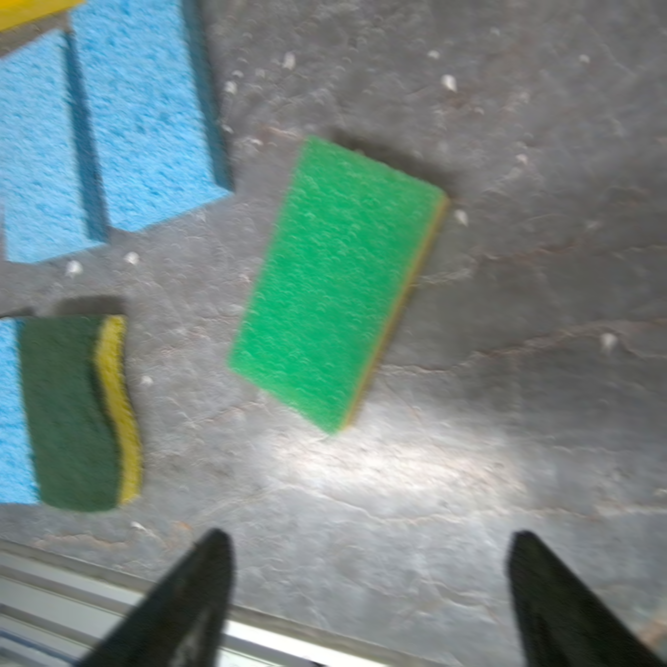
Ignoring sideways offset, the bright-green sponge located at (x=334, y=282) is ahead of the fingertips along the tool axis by 3.9 in.
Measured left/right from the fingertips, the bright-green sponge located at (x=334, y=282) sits 0.6 in to the left.
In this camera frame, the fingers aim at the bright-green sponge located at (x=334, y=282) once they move up.
